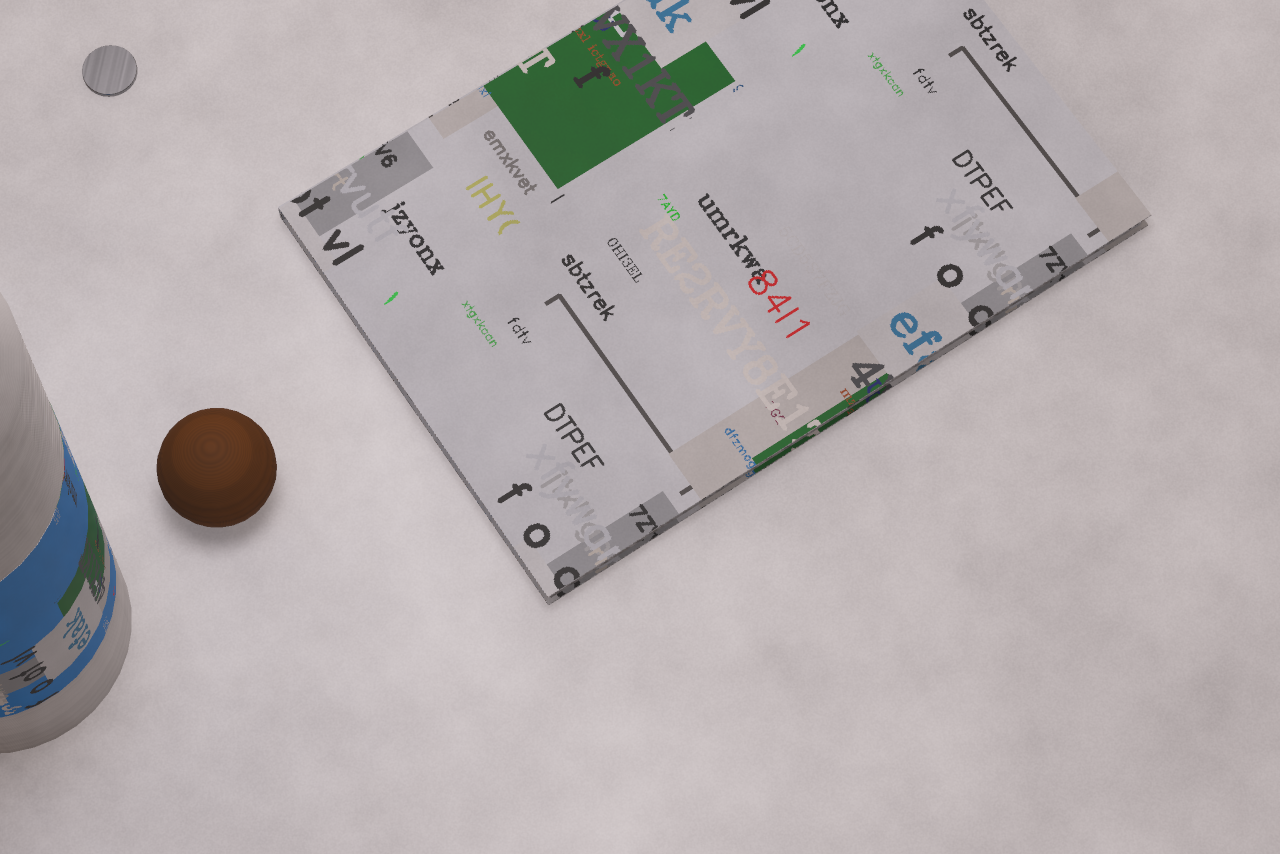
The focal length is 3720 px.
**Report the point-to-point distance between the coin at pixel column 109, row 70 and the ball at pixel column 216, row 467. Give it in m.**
0.17 m.

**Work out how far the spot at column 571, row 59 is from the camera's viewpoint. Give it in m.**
1.30 m.

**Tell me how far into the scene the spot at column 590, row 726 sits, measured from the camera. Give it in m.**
1.23 m.

